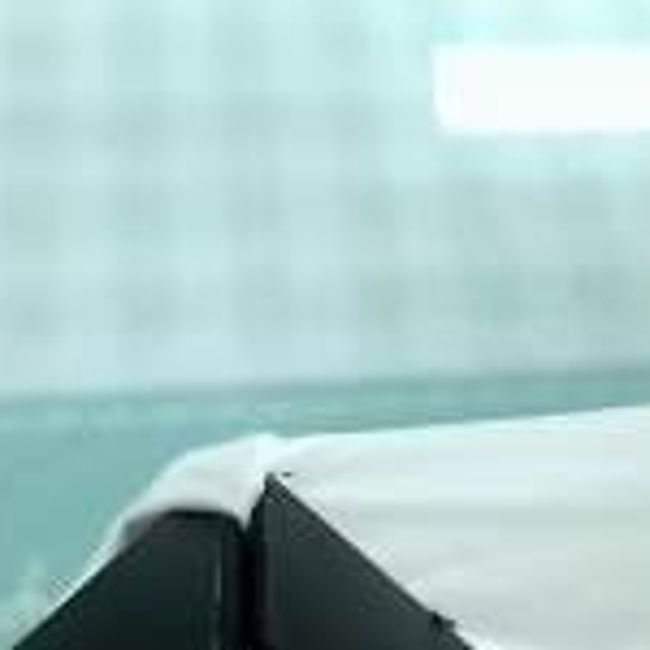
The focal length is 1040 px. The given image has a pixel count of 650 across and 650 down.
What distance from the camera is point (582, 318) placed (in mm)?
718

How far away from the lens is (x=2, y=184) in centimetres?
69.9

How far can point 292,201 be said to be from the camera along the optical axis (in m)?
0.725

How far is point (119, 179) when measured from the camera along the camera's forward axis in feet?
2.339

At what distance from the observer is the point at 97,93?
2.409ft

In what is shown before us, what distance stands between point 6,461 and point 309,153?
29.8 cm

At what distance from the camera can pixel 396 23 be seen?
2.587ft

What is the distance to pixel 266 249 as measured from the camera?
0.709 m

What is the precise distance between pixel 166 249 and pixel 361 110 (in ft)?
0.586

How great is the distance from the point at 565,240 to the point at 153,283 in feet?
0.945

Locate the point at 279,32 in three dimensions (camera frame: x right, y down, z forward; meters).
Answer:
(-0.034, -0.216, 0.772)

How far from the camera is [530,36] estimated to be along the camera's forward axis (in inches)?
31.41

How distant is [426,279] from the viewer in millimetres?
717

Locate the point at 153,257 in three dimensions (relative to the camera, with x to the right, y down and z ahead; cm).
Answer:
(-11.5, -4.5, 69.5)

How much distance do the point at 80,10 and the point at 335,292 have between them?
282mm

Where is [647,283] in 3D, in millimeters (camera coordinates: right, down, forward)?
(223, -28, 736)

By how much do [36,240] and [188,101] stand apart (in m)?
0.150

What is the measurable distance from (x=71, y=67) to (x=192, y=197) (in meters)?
0.134
